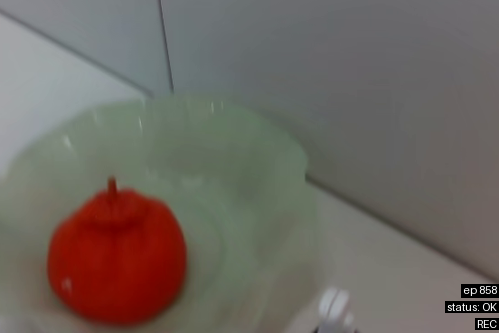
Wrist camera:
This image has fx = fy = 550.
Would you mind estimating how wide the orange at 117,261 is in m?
0.082 meters
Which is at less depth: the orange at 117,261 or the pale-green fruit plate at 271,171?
the orange
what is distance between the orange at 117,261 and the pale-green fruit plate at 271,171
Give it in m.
0.129 meters
